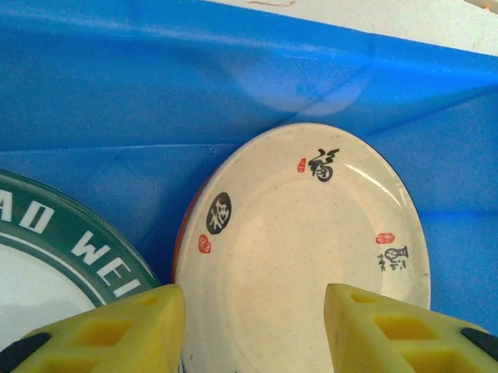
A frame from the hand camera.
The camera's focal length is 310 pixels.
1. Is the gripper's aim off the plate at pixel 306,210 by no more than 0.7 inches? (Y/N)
N
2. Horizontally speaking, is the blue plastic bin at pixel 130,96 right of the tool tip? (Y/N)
N
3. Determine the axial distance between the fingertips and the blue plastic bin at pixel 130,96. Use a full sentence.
Looking down the gripper's axis, the fingertips are behind the blue plastic bin at pixel 130,96 by 1.0 inches.
